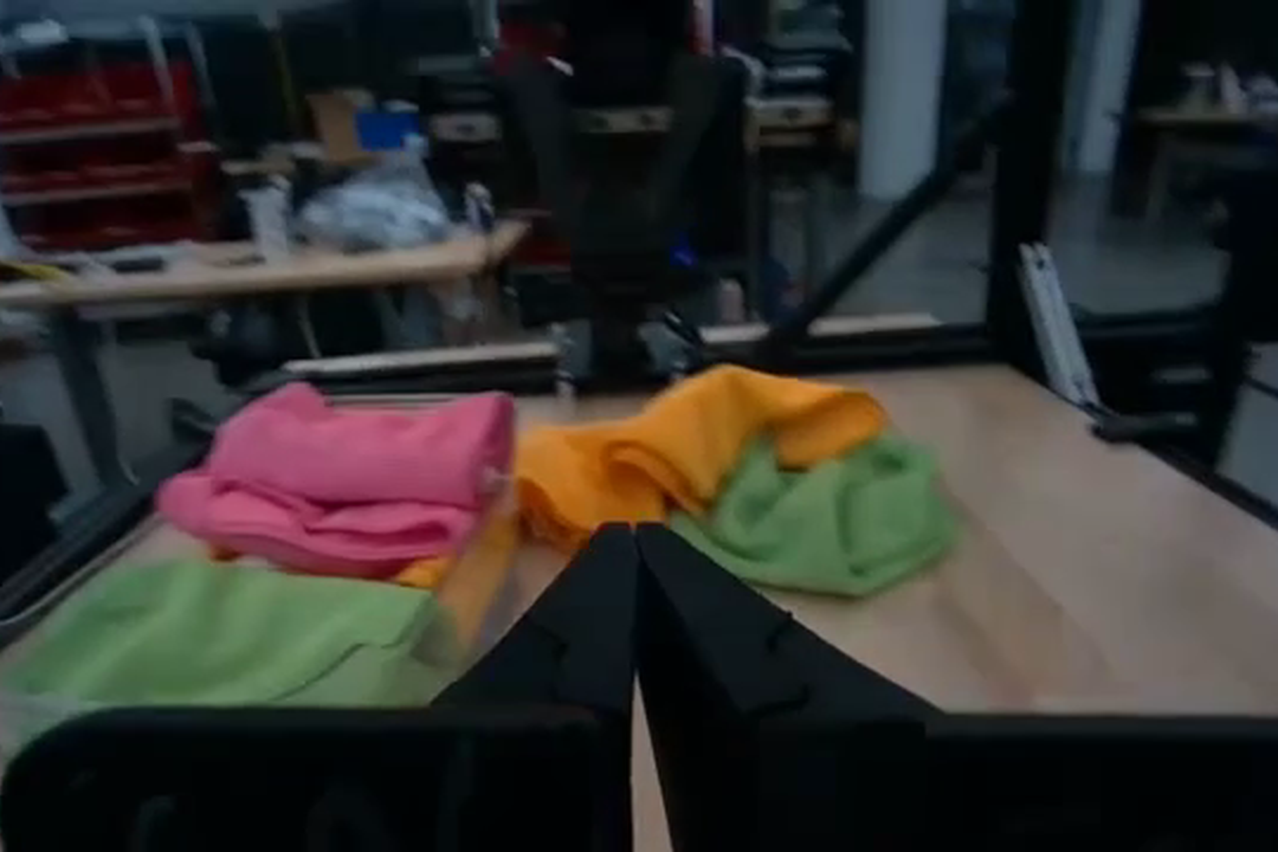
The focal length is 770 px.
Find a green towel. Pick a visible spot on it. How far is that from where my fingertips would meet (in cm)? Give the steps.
Where the fingertips would meet: at (647, 567), depth ≈ 11.0 cm
Green towel: at (836, 528), depth ≈ 41.5 cm
Ahead = object depth - fingertip depth = 41.5 - 11.0 = 30.5 cm
Right of the fingertips ≈ 13.1 cm
Down from the fingertips ≈ 3.3 cm
Distance = √(ahead² + right² + down²) = √(30.5² + 13.1² + 3.3²) = 33.4 cm
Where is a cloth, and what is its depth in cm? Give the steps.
Position in the image: (604, 472)
Opposite edges: (676, 386), (714, 496)
Span in pixels = √((714 - 676)² + (496 - 386)²) = 116 px
Physical span ≈ 7.3 cm
Distance from the camera = focal length · physical span / span in pixels = 770 · 7.3 / 116 = 48.5 cm
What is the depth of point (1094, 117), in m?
5.412
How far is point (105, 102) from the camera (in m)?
4.370
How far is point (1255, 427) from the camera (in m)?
2.581
